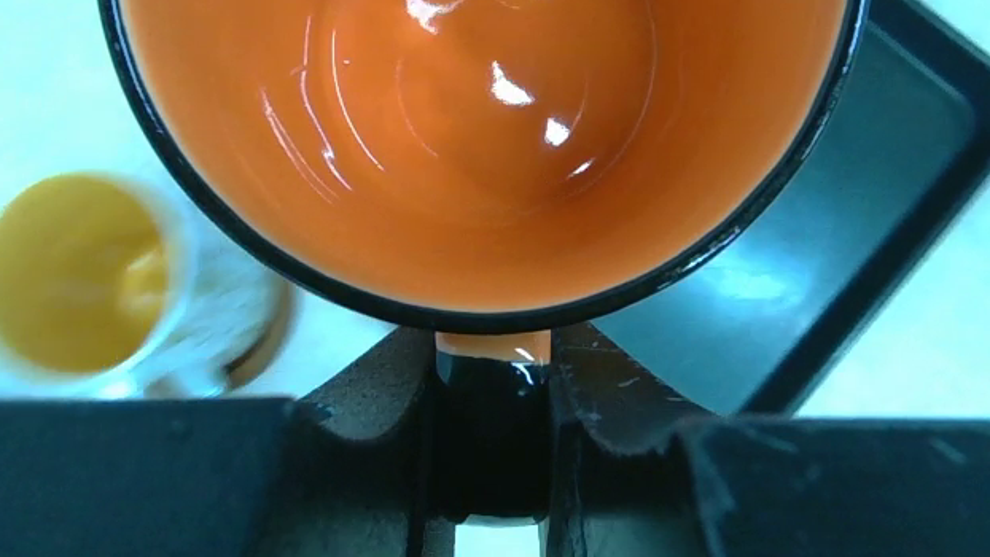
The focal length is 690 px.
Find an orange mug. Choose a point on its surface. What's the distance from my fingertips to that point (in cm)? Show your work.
Where the fingertips would meet: pixel (498, 283), depth ≈ 14.9 cm
Orange mug: pixel (484, 26), depth ≈ 14.2 cm
Forward = object depth − fingertip depth = 14.2 − 14.9 = -0.7 cm
Right of the fingertips ≈ -0.3 cm
Down from the fingertips ≈ -5.4 cm
Straight-line distance = √(forward² + right² + down²) = √((-0.7)² + (-0.3)² + (-5.4)²) = 5.5 cm
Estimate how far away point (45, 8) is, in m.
0.426
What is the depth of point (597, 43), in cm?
14.1
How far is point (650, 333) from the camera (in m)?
0.384
